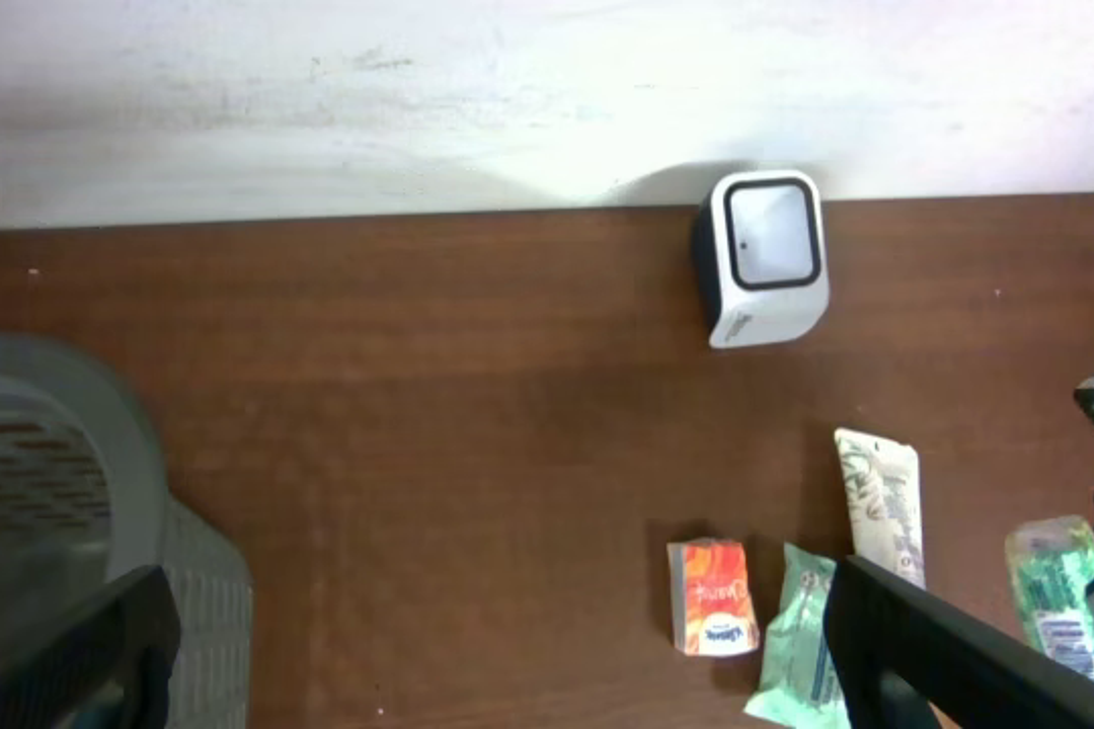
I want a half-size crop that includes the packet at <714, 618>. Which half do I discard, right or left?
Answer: left
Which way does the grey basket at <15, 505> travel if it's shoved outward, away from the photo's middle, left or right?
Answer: left
